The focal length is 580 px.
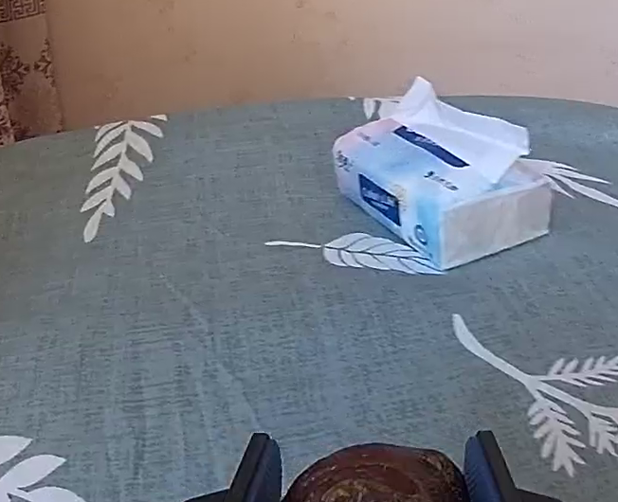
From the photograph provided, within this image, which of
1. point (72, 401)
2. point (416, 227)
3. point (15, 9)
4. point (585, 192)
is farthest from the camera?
point (15, 9)

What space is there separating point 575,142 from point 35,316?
457 millimetres

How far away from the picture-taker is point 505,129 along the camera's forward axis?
0.34 m

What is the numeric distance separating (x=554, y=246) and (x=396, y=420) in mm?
178

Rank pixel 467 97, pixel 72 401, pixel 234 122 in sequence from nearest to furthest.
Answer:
pixel 72 401 → pixel 234 122 → pixel 467 97

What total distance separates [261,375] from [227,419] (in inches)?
1.17

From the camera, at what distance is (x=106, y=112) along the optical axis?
3.605 feet

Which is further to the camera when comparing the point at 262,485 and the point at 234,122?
the point at 234,122

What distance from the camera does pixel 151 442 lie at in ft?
0.80

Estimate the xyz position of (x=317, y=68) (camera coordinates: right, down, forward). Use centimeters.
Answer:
(1.1, -35.6, 110.4)

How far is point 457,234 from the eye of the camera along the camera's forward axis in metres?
0.33

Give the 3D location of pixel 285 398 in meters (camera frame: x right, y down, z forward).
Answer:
(-0.011, 0.067, 0.262)

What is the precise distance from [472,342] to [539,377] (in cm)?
4.0

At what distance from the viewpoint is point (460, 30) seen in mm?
1089

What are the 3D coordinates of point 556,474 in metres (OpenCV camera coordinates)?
(0.101, 0.091, 0.213)

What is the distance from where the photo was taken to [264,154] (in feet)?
1.53

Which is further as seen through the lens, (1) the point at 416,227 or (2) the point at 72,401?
(1) the point at 416,227

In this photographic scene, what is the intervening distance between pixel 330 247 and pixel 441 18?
2.886 feet

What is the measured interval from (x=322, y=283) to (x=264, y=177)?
144 mm

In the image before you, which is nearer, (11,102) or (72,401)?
(72,401)

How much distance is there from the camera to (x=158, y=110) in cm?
111.0

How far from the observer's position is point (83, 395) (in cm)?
26.6

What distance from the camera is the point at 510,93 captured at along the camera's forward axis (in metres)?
1.16
